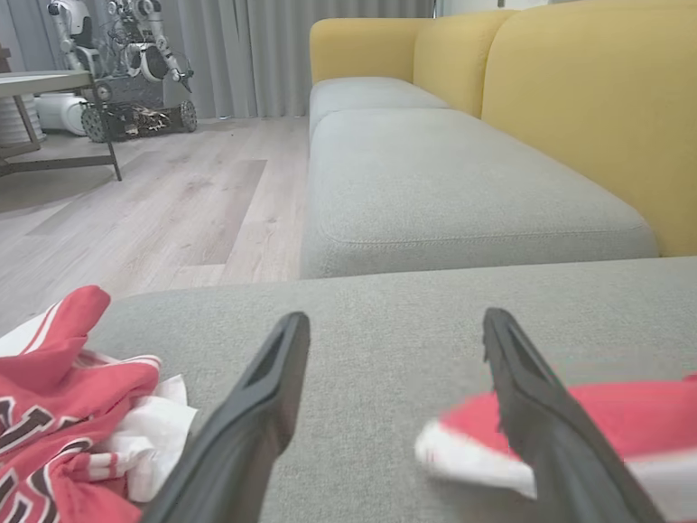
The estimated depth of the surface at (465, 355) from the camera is 32.0 centimetres.
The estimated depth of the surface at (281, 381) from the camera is 8.4 centimetres.
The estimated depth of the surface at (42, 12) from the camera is 324.3 centimetres.
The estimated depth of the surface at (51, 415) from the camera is 23.2 centimetres.
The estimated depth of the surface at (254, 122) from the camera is 343.0 centimetres.
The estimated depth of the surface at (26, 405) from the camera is 22.9 centimetres.
